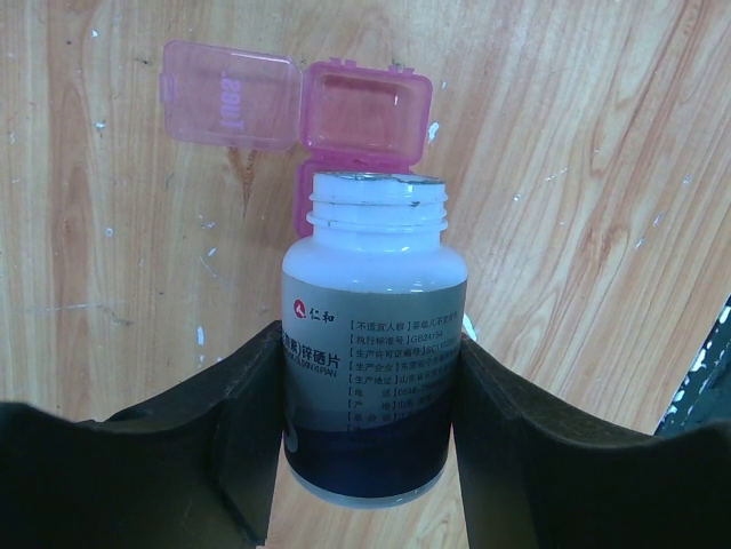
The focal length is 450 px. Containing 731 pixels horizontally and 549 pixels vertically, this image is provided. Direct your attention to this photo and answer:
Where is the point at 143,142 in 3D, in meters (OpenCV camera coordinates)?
(-0.084, -0.050, 0.161)

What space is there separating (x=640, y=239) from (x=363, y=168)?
113mm

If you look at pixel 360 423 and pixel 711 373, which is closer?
pixel 360 423

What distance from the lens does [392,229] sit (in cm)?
10.4

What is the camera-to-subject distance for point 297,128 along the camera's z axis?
140mm

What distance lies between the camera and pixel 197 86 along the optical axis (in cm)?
13.2

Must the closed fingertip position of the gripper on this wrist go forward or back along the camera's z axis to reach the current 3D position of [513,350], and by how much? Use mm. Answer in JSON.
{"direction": "forward", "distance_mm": 42}

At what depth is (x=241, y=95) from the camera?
0.14 meters

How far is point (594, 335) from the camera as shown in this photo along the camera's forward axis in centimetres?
18.9

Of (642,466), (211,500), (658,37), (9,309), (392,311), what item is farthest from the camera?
(9,309)

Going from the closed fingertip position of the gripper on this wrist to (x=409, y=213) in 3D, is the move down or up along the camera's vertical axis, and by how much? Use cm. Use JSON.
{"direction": "up", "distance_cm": 3.4}

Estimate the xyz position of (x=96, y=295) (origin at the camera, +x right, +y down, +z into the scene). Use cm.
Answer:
(-11.4, 0.7, 18.2)

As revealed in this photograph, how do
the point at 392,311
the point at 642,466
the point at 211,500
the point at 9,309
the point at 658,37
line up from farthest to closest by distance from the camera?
the point at 9,309 → the point at 658,37 → the point at 392,311 → the point at 211,500 → the point at 642,466

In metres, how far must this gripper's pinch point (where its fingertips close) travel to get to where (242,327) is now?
0.07

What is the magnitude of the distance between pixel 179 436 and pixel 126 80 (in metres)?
0.14

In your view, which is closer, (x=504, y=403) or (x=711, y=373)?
(x=504, y=403)

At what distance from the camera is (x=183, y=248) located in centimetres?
17.5

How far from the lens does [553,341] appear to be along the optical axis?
0.19 meters

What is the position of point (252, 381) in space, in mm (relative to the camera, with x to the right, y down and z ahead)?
(-26, 22, 97)

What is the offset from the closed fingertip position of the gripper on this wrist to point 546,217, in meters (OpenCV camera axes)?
(0.068, -0.042, 0.022)

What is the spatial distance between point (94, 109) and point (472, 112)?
0.442 ft

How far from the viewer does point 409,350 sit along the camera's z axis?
0.345 feet

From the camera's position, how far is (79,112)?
15.8 centimetres

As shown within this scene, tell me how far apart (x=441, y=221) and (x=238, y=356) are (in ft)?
0.20

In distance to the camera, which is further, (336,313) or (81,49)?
(81,49)

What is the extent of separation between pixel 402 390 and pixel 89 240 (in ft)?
0.47

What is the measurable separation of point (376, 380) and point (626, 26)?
0.14 metres
